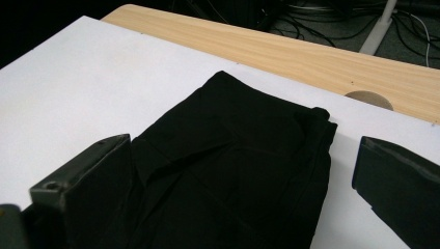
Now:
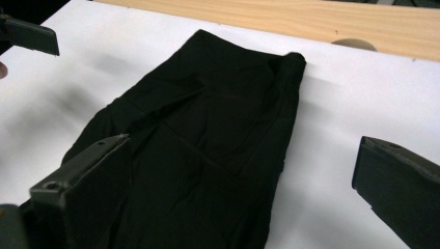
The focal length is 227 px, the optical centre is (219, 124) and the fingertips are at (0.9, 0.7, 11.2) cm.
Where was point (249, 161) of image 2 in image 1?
[285, 227]
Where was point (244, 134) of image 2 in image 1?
[277, 195]
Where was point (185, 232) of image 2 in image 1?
out of view
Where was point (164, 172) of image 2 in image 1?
[190, 227]
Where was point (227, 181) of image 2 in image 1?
[263, 247]
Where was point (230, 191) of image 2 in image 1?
out of view
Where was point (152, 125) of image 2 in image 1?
[176, 172]
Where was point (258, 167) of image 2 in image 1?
[295, 236]
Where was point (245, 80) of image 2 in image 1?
[271, 131]
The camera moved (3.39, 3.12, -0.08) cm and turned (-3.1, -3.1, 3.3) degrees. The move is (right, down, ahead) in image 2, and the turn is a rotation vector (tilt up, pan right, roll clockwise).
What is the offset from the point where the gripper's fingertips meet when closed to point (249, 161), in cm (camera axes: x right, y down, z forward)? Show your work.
In image 1: (285, 227)
Lens distortion: small
Without the rotation = (285, 227) rotated by (3.1, 3.1, -3.3) degrees = (302, 210)
Shift in x = 302 − 249 = 53 px
Pixels from centre = 302 − 219 = 83 px
Depth = (focal length × move right − pixels from centre × move ahead) / shift = (227 × 3.39 − 83 × (-0.08)) / 53 = (769.53 − (-6.64)) / 53 = 776.17 / 53 = 14.6 cm
Right of the camera = (x − centre x) × depth / focal length = (249 − 219) × 14.6 / 227 = 1.9 cm
Down from the camera = (y − centre y) × depth / focal length = (161 − 124) × 14.6 / 227 = 2.4 cm
From the fingertips = (right, down, depth) − fingertips = (1.9, 2.4, 14.6) − (0.9, 0.7, 11.2) = (1.0, 1.7, 3.4) cm
Between the fingers? no
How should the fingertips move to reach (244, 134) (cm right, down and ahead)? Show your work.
In image 1: (277, 195)
Lens distortion: small
Without the rotation = (277, 195) rotated by (3.1, 3.1, -3.3) degrees = (293, 179)
Shift in x = 293 − 244 = 49 px
Pixels from centre = 293 − 219 = 74 px
Depth = (focal length × move right − pixels from centre × move ahead) / shift = (227 × 3.39 − 74 × (-0.08)) / 49 = (769.53 − (-5.92)) / 49 = 775.45 / 49 = 15.8 cm
Right of the camera = (x − centre x) × depth / focal length = (244 − 219) × 15.8 / 227 = 1.7 cm
Down from the camera = (y − centre y) × depth / focal length = (134 − 124) × 15.8 / 227 = 0.7 cm
From the fingertips = (right, down, depth) − fingertips = (1.7, 0.7, 15.8) − (0.9, 0.7, 11.2) = (0.8, 0.0, 4.6) cm
Between the fingers? no
